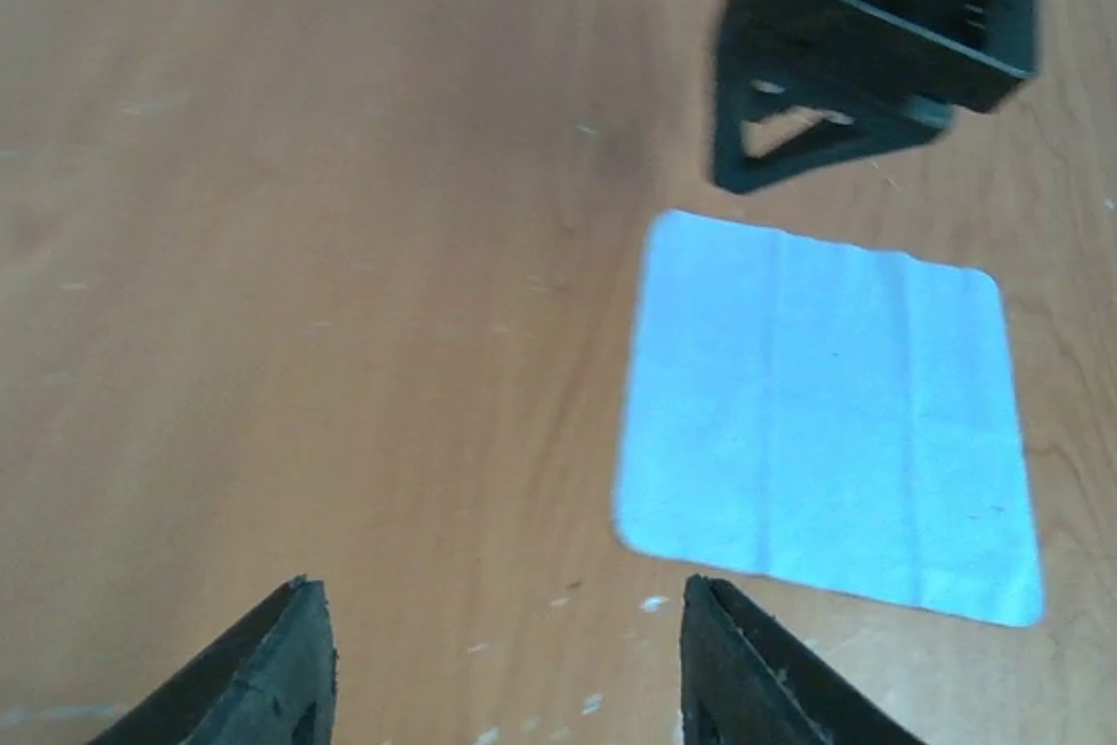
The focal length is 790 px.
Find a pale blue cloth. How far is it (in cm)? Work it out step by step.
Pixel: (824, 434)
Opposite edges: (629, 379), (1022, 452)
Size in the image = √((1022 − 629)² + (452 − 379)²) = 400 px
True size ≈ 14.2 cm
Distance = focal length × true size ÷ size in the image = 790 × 14.2 ÷ 400 = 28.0 cm
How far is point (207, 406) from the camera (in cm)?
26.0
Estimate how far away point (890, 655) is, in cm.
24.1
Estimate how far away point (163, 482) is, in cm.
24.7
